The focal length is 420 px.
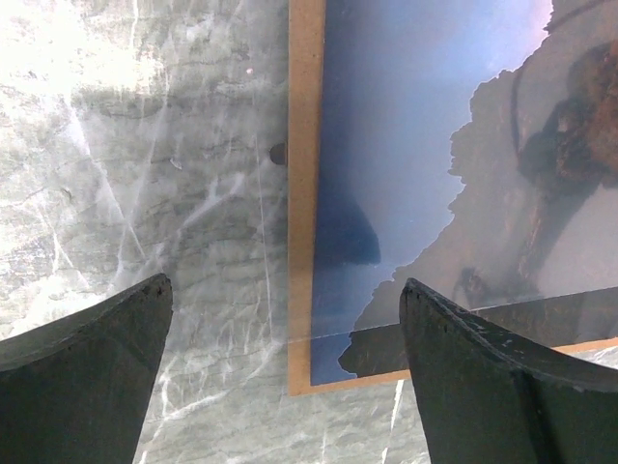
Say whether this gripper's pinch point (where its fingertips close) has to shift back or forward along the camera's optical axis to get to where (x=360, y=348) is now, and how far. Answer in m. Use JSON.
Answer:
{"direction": "forward", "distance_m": 0.031}

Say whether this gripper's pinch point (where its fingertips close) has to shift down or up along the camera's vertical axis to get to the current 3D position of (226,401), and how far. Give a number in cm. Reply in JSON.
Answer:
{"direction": "down", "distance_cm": 5.6}

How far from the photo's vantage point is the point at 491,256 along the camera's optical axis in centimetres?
17.4

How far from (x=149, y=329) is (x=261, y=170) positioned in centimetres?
6.1

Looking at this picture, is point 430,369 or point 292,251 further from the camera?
point 292,251

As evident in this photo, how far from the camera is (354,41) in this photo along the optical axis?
12.6 cm

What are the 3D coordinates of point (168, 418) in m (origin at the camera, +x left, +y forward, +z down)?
(0.061, 0.179, 0.081)

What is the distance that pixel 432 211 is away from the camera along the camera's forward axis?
15.8 cm

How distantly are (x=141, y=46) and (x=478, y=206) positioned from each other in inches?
5.05

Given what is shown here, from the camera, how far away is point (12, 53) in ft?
0.361

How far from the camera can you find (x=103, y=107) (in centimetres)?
12.1

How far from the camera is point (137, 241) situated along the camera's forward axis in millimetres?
141

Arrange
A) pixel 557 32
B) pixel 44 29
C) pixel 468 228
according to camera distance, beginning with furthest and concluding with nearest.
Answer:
pixel 468 228 → pixel 557 32 → pixel 44 29

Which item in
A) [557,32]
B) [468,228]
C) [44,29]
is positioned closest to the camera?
[44,29]

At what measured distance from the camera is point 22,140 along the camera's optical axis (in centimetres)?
12.0

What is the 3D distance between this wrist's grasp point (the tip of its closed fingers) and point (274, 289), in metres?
0.014

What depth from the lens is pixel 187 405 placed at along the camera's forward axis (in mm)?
178

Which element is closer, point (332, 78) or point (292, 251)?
point (332, 78)

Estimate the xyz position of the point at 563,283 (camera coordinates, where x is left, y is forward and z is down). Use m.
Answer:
(-0.116, 0.190, 0.024)

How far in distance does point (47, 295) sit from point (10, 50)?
7.9 cm

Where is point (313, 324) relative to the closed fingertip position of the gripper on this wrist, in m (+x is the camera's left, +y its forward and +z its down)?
(-0.010, 0.020, 0.019)

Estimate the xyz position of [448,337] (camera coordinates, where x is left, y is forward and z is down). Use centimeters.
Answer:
(-3.3, 9.9, 2.5)

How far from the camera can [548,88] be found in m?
0.147

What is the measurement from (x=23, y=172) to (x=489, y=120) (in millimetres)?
153

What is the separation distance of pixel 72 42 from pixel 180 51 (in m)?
0.028

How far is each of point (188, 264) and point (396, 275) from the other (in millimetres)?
80

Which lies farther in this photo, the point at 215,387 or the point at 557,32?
the point at 215,387
